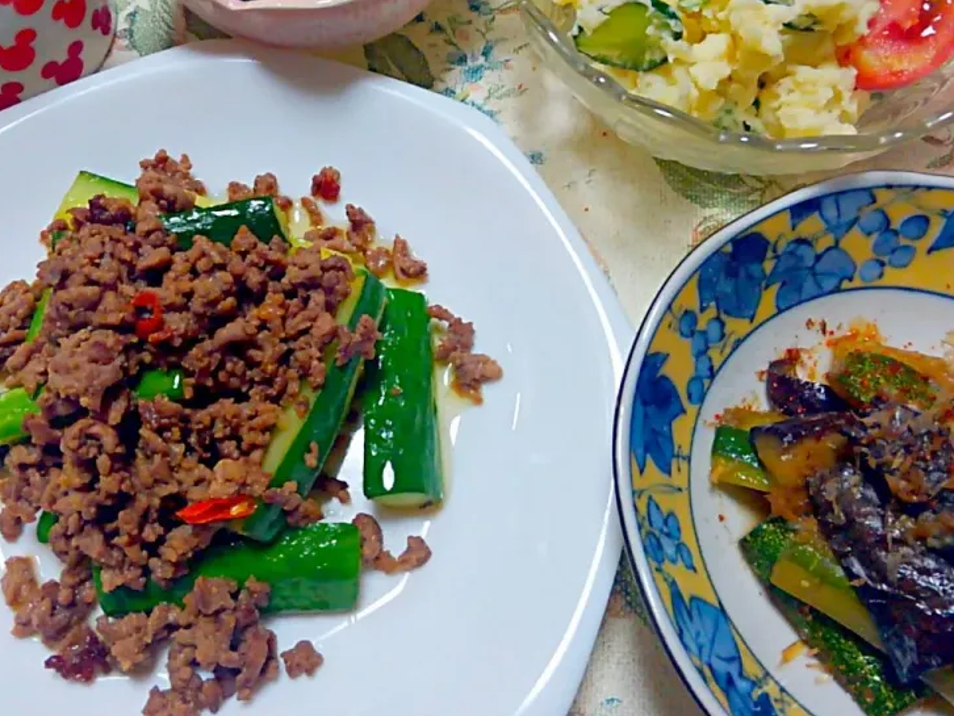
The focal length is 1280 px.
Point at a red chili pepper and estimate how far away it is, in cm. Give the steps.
Location: (218, 510)
Endpoints: (178, 515), (254, 503)
Apparent span = √((254 - 178)² + (515 - 503)²) = 77 px
Actual span ≈ 1.8 cm
Depth = focal length · actual span / apparent span = 1280 · 1.8 / 77 = 29.9 cm
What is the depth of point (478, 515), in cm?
31.9
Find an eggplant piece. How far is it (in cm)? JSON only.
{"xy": [898, 578], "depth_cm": 28.1}
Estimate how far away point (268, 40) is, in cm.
36.6
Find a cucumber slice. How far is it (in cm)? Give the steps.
Location: (316, 417)
Endpoints: (258, 540), (376, 277)
Apparent span = √((376 - 258)² + (540 - 277)²) = 288 px
Actual span ≈ 7.1 cm
Depth = focal length · actual span / apparent span = 1280 · 7.1 / 288 = 31.6 cm
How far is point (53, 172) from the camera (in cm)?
36.3
